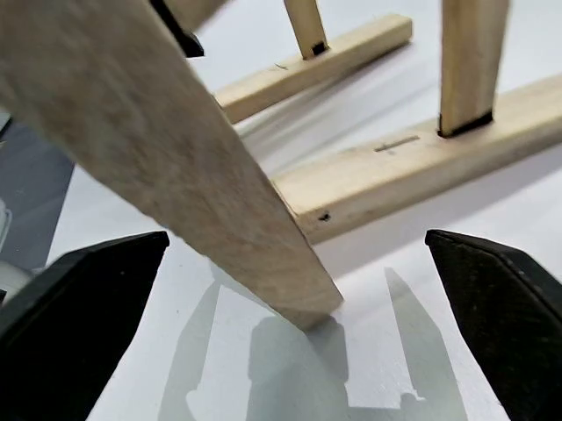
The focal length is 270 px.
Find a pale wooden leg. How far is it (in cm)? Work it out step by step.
Location: (305, 17)
Opposite edges: (294, 30), (321, 21)
Apparent size = √((321 - 294)² + (30 - 21)²) = 28 px
Actual size ≈ 2.3 cm
Depth = focal length × actual size / apparent size = 270 × 2.3 / 28 = 22.2 cm
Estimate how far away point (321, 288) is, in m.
0.111
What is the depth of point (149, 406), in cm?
12.6
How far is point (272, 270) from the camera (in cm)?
8.8
